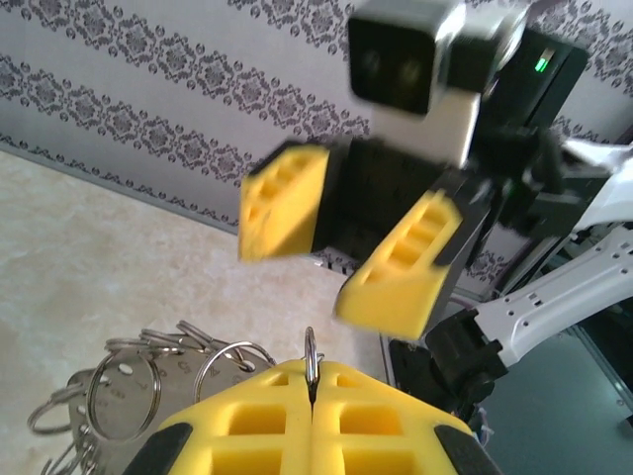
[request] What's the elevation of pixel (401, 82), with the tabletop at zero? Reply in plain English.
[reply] Its height is 36.3 centimeters.
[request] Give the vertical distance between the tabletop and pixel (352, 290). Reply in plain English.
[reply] It's 30.7 centimeters up.
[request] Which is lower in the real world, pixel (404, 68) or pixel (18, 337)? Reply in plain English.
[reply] It's pixel (18, 337).
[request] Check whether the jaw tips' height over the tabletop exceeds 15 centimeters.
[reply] Yes
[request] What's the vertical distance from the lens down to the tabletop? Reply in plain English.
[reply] The camera is at 38.4 centimeters.
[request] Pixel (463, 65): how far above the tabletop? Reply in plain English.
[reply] It's 38.0 centimeters up.
